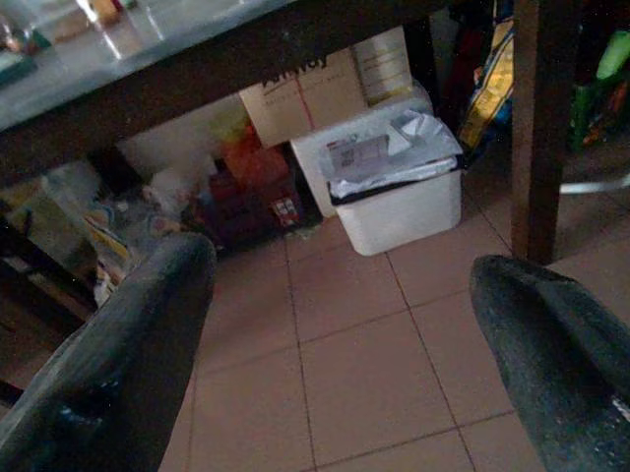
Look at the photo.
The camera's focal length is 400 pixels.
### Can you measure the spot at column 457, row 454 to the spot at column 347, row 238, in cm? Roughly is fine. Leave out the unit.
62

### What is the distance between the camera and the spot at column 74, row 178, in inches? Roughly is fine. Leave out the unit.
44

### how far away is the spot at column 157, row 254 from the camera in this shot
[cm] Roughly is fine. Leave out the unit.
8

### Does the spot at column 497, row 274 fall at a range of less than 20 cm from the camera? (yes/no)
yes

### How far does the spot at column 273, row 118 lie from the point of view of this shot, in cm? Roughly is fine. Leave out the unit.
105

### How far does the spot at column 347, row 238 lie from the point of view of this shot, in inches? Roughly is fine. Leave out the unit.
46

